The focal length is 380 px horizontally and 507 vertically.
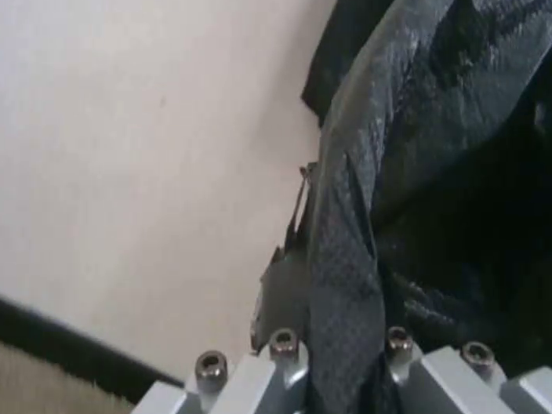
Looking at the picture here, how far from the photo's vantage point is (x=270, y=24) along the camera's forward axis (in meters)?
0.364

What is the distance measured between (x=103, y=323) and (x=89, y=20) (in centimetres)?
28.3

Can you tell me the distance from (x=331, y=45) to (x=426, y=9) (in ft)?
0.660

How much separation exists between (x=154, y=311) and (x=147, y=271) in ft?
0.157

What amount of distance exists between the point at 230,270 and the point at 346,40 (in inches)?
10.13

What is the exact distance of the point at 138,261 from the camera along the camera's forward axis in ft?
1.537

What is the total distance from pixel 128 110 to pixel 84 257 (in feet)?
0.517

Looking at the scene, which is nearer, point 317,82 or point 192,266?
point 317,82

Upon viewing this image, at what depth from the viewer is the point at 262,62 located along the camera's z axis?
37.9 cm

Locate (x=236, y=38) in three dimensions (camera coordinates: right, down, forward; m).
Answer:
(-0.037, -0.121, 0.370)

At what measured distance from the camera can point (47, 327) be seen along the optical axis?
488 mm

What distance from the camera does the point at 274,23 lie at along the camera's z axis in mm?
364

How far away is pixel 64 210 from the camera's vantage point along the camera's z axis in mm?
441

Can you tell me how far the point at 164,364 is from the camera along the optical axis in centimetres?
52.8

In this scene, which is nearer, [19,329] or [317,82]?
[317,82]

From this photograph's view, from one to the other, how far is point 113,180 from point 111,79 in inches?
3.41

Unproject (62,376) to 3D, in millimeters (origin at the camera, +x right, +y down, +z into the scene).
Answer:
(-278, 167, 500)

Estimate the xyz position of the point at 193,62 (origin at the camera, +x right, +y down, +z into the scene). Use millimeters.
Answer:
(-80, -105, 379)

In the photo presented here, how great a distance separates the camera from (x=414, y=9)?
4.67 inches

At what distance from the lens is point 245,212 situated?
446 millimetres

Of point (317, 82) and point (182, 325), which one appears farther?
point (182, 325)
